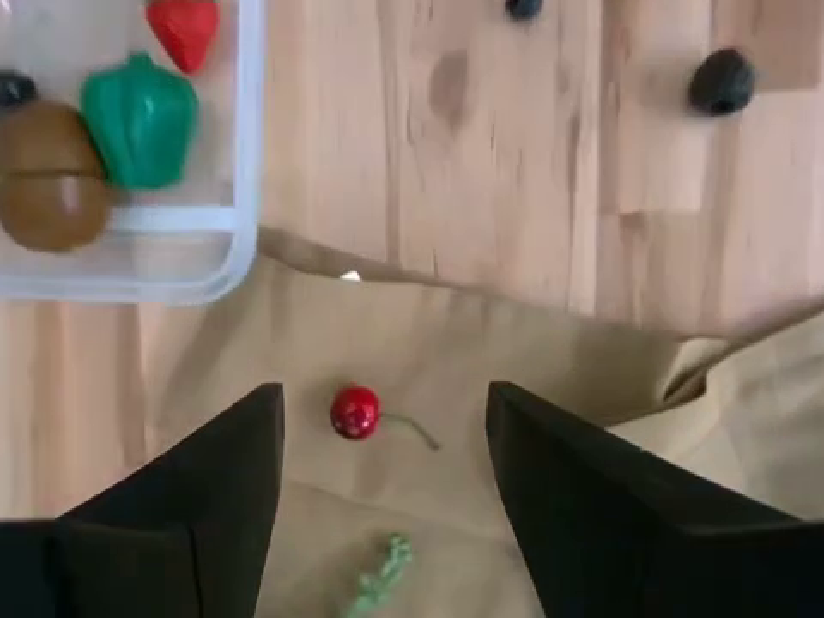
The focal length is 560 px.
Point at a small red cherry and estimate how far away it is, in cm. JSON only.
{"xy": [356, 412], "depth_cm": 25.5}
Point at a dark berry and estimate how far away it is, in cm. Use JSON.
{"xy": [6, 90], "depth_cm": 26.3}
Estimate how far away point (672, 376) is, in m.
0.237
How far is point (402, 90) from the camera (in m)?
0.257
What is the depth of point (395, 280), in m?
0.265
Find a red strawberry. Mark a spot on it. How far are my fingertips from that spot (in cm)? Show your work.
Where the fingertips would meet: at (395, 404), depth: about 10.9 cm
Red strawberry: at (184, 30), depth: about 24.1 cm
Forward = object depth - fingertip depth = 24.1 - 10.9 = 13.2 cm
Right of the fingertips: about -7.9 cm
Down from the fingertips: about -14.0 cm
Total distance = sqrt(forward^2 + right^2 + down^2) = sqrt(13.2^2 + (-7.9)^2 + (-14.0)^2) = 20.8 cm
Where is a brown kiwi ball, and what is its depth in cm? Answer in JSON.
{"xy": [48, 186], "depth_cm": 23.9}
